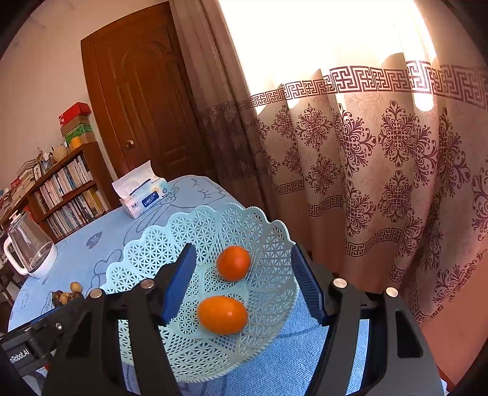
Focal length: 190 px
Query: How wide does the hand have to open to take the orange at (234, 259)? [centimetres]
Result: Roughly 3.5 cm.
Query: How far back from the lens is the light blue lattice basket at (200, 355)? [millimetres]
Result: That's 117 mm.
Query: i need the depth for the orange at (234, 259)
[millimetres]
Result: The camera is 189 mm from the orange at (234, 259).
